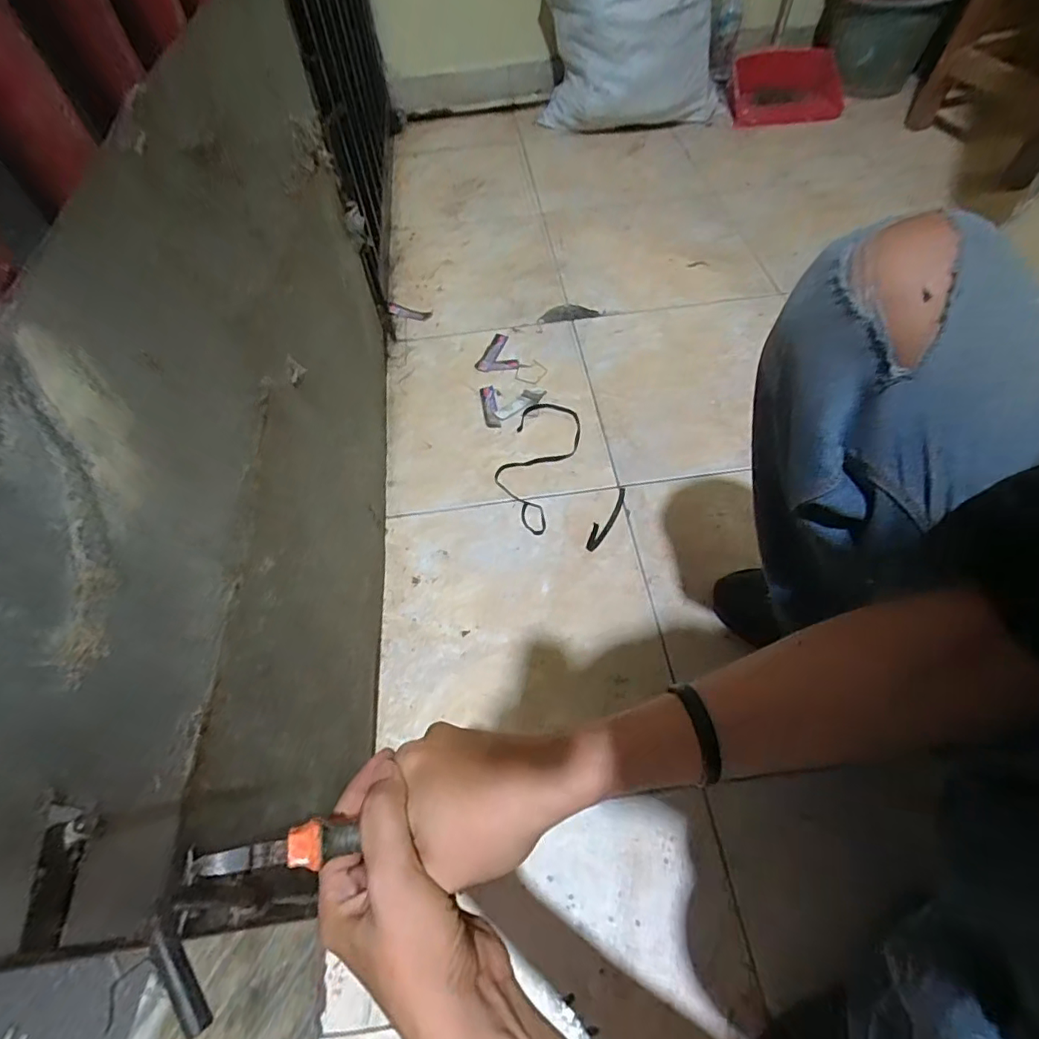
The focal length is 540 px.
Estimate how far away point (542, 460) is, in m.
0.835
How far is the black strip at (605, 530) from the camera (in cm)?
75.6
